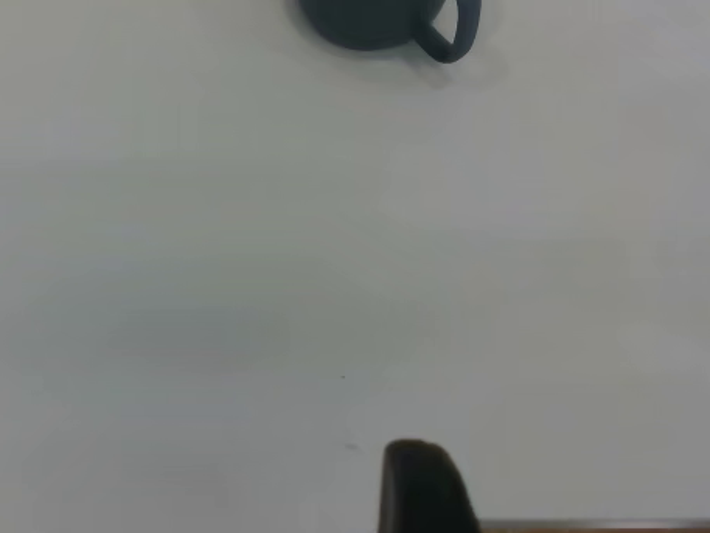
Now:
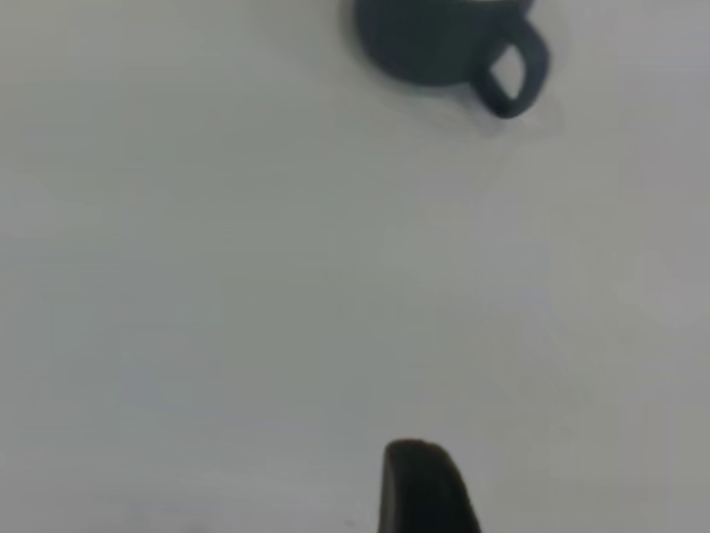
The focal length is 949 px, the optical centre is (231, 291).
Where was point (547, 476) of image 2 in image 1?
[541, 385]
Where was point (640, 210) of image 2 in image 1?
[593, 137]
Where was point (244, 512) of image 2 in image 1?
[244, 447]
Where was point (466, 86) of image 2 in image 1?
[410, 44]
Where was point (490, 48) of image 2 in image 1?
[427, 0]
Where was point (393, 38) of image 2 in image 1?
[334, 1]
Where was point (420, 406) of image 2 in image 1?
[406, 332]
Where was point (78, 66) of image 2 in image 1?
[42, 62]
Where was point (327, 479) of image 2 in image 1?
[322, 408]
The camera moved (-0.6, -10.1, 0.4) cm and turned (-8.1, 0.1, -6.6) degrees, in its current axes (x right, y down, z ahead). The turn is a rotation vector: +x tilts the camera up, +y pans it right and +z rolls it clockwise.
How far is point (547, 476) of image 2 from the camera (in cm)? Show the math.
In image 1: (541, 385)
Lens distortion: small
Without the rotation = (541, 385) rotated by (8.1, -0.1, 6.6) degrees = (532, 285)
Shift in y = 285 - 476 = -191 px
Pixels from centre = 285 - 291 = -6 px
Depth = (focal length * move down - pixels from centre * move ahead) / shift = (949 * (-10.1) - (-6) * 0.4) / (-191) = (-9584.9 - (-2.4)) / (-191) = -9582.5 / (-191) = 50.2 cm
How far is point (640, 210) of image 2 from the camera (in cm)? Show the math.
In image 1: (593, 137)
Lens distortion: small
Without the rotation = (593, 137) rotated by (8.1, -0.1, 6.6) degrees = (626, 40)
Shift in y = 40 - 210 = -170 px
Pixels from centre = 40 - 291 = -251 px
Depth = (focal length * move down - pixels from centre * move ahead) / shift = (949 * (-10.1) - (-251) * 0.4) / (-170) = (-9584.9 - (-100.4)) / (-170) = -9484.5 / (-170) = 55.8 cm
